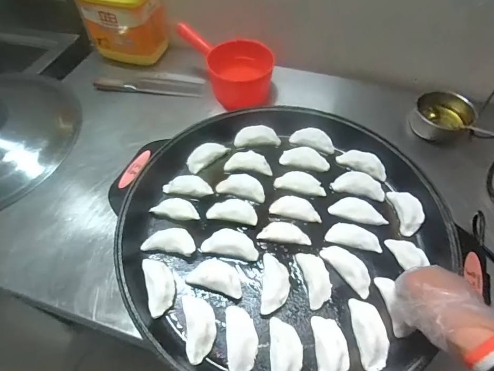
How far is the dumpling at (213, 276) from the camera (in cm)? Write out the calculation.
Edges: (186, 276), (241, 295)
True size ≈ 9.5 cm
Apparent size = √((241 − 186)² + (295 − 276)²) = 58 px
Focal length ≈ 330 px
Depth = focal length × true size ÷ apparent size = 330 × 9.5 ÷ 58 = 54.1 cm
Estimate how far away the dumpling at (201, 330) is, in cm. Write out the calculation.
Edges: (190, 295), (196, 365)
True size ≈ 10.4 cm
Apparent size = √((196 − 190)² + (365 − 295)²) = 70 px
Depth = focal length × true size ÷ apparent size = 330 × 10.4 ÷ 70 = 49.0 cm
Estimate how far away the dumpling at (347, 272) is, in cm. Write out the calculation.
Edges: (323, 247), (369, 293)
True size ≈ 10.7 cm
Apparent size = √((369 − 323)² + (293 − 247)²) = 65 px
Depth = focal length × true size ÷ apparent size = 330 × 10.7 ÷ 65 = 54.3 cm
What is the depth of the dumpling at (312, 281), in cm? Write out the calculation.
Edges: (301, 253), (318, 309)
True size ≈ 9.5 cm
Apparent size = √((318 − 301)² + (309 − 253)²) = 59 px
Depth = focal length × true size ÷ apparent size = 330 × 9.5 ÷ 59 = 53.1 cm
